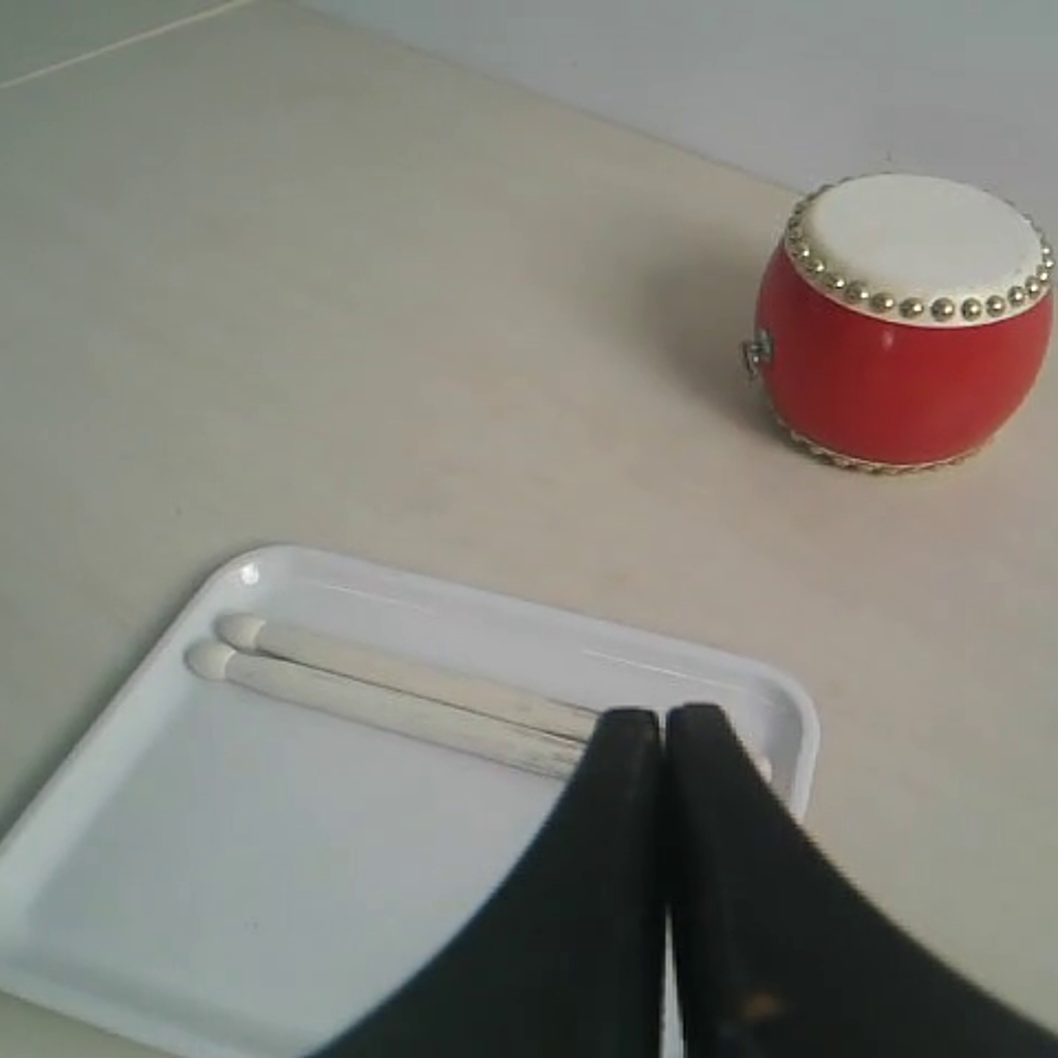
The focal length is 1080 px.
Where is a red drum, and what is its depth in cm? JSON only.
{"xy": [904, 309], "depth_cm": 47.2}
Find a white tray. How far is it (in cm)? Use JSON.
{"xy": [239, 860], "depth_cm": 38.6}
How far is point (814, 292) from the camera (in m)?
0.494
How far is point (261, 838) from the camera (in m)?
0.392
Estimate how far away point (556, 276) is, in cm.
65.5
